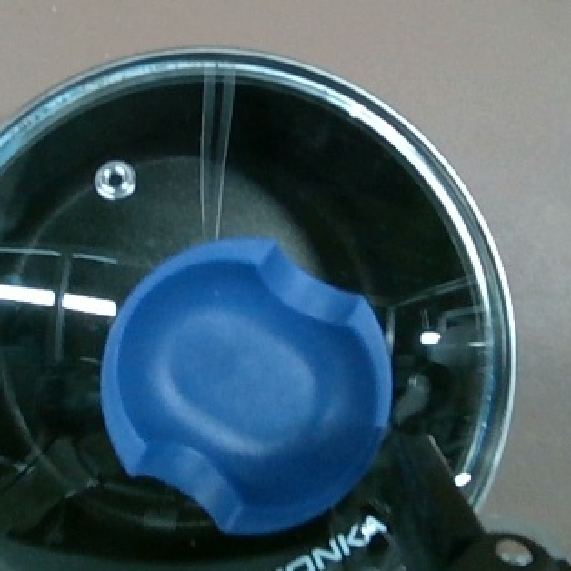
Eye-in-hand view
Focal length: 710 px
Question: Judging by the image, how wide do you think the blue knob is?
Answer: 6.2 centimeters

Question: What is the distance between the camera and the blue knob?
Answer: 15.2 centimeters

